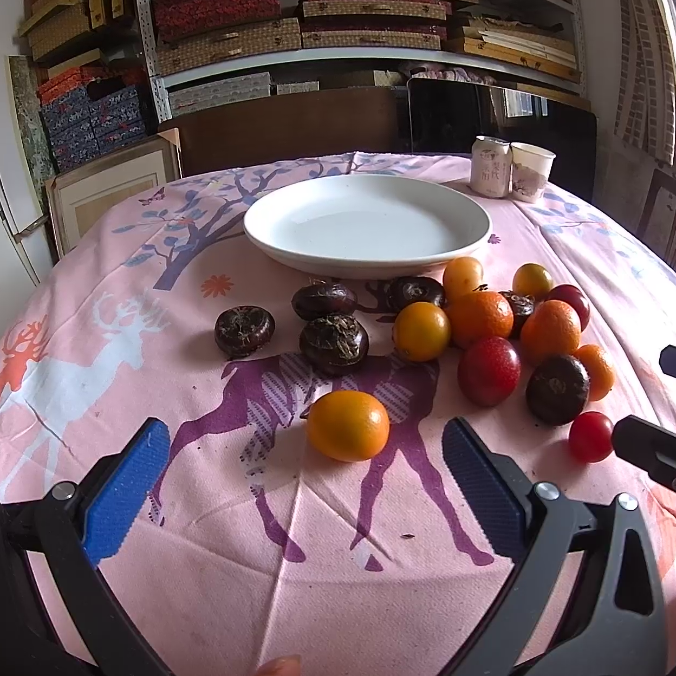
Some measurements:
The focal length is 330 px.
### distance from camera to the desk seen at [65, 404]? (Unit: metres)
0.199 m

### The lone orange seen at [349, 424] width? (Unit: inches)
1.6 in

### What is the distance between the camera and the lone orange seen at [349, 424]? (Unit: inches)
5.8 in

